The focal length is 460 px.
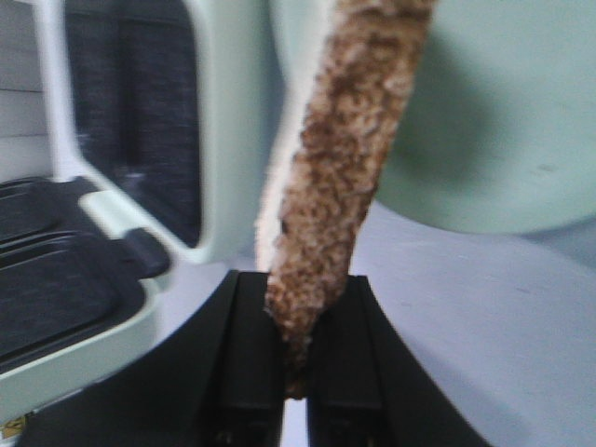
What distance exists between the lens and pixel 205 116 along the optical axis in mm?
235

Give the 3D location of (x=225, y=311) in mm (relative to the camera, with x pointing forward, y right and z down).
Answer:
(93, -15, 22)

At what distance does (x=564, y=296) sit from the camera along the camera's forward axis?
0.168m

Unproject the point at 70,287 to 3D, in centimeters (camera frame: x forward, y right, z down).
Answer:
(25.2, -12.5, 4.6)

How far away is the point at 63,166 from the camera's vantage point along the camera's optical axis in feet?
2.349

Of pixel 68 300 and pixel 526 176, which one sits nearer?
pixel 526 176

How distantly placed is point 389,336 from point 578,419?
0.132 m

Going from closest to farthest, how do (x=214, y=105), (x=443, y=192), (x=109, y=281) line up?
(x=443, y=192), (x=214, y=105), (x=109, y=281)

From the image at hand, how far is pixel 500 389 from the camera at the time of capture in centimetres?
19.3

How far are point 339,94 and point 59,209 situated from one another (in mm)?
314

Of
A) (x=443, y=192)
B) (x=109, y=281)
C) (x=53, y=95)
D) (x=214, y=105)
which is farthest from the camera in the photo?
(x=53, y=95)

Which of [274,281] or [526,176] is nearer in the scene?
[274,281]

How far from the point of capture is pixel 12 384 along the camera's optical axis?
206mm

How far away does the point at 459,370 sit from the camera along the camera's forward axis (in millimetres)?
207

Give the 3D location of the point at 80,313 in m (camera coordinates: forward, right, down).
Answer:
(0.234, -0.111, 0.056)

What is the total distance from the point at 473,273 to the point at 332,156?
13.7cm

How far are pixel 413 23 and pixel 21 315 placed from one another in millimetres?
236

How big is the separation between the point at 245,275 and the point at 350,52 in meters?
0.057

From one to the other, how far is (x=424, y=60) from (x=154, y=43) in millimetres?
168

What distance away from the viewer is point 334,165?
0.082 m

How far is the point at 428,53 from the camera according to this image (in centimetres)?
19.0

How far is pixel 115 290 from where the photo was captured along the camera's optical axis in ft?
0.827
